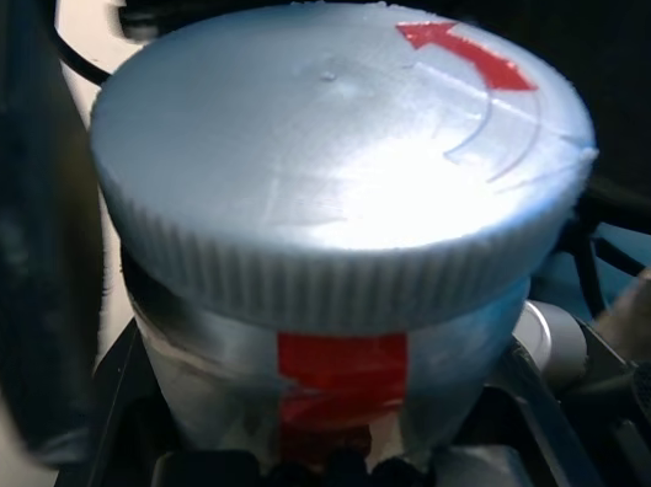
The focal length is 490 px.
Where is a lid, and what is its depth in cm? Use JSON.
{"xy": [320, 167], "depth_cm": 5.8}
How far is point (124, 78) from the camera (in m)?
0.072
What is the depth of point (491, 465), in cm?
6.2
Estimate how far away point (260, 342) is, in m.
0.061
